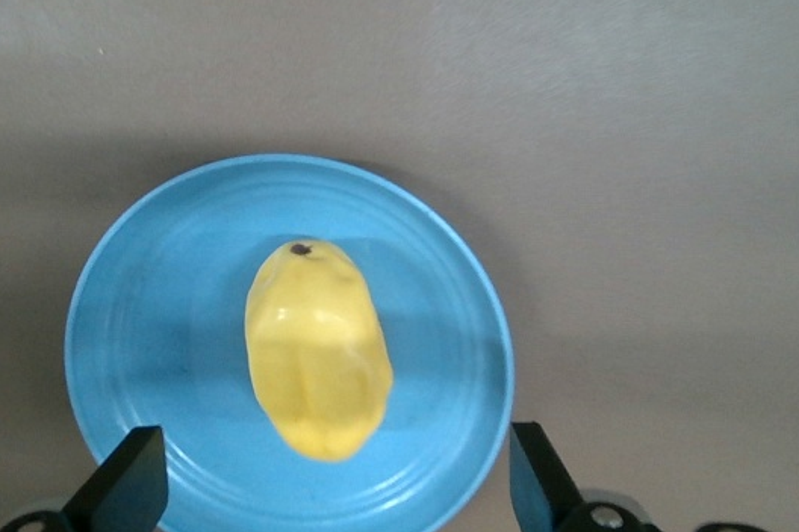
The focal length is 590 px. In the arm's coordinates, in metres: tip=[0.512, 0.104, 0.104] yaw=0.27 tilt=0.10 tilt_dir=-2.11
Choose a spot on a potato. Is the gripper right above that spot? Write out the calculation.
Potato: at (320, 346)
Going straight down, the gripper lands at: (355, 365)
Offset right in the image ≈ -0.012 m
Offset up in the image ≈ 0.008 m
Image right, in the arm's axes = (cos(yaw), sin(yaw)) = (cos(0.27), sin(0.27)) = (0.964, 0.267)
Image up, in the arm's axes = (-sin(yaw), cos(yaw)) = (-0.267, 0.964)
Move = offset right × image right + offset up × image up = -0.012 × (0.964, 0.267) + 0.008 × (-0.267, 0.964) = (-0.014, 0.005) m
Goal = tip + move = (0.512, 0.104) + (-0.014, 0.005) = (0.498, 0.109) m
Length of the move = √((-0.014)² + 0.005²) = 0.015 m
Lined up (within 0.02 m)? 0.015 < 0.02, so yes
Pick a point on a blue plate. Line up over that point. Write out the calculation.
Blue plate: at (147, 316)
Going straight down, the gripper lands at: (355, 365)
Offset right in the image ≈ -0.101 m
Offset up in the image ≈ -0.001 m
Image right, in the arm's axes = (cos(yaw), sin(yaw)) = (cos(0.27), sin(0.27)) = (0.964, 0.267)
Image up, in the arm's axes = (-sin(yaw), cos(yaw)) = (-0.267, 0.964)
Move = offset right × image right + offset up × image up = -0.101 × (0.964, 0.267) + (-0.001) × (-0.267, 0.964) = (-0.097, -0.028) m
Goal = tip + move = (0.512, 0.104) + (-0.097, -0.028) = (0.415, 0.076) m
Length of the move = √((-0.097)² + (-0.028)²) = 0.101 m
Lined up to begin with (within 0.02 m)? 0.101 ≥ 0.02, so no
